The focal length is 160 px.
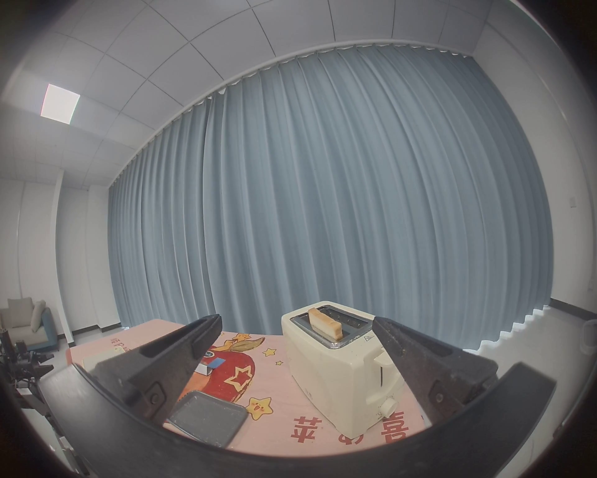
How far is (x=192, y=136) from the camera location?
1.331 metres

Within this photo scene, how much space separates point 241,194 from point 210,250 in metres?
0.498

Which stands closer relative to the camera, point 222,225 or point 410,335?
point 410,335

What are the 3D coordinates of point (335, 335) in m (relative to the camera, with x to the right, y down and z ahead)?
(0.053, 0.139, 0.208)

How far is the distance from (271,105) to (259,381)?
5.602 ft

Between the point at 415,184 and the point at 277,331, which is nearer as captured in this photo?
the point at 415,184

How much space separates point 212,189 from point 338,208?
0.996 metres

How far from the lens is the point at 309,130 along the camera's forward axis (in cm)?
103.6

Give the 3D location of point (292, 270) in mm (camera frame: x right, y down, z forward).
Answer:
(-40, 205, 1027)

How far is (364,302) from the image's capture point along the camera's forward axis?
935 mm

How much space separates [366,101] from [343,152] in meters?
0.484

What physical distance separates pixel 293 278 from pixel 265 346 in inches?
22.89

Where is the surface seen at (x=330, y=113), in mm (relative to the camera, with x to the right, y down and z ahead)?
(235, -908, 982)

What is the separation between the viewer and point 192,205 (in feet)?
4.116

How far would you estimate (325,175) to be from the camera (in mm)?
990

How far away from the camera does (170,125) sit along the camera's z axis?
148.4cm

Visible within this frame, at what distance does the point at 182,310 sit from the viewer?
1.355 m

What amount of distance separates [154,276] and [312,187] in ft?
6.418

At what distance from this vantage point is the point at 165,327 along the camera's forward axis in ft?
1.984

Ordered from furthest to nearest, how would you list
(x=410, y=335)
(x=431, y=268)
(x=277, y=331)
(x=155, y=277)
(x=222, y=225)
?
1. (x=155, y=277)
2. (x=222, y=225)
3. (x=277, y=331)
4. (x=431, y=268)
5. (x=410, y=335)

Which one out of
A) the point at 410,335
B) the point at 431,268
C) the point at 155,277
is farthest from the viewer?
the point at 155,277

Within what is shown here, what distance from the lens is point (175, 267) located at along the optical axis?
4.510ft

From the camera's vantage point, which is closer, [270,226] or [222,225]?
[270,226]
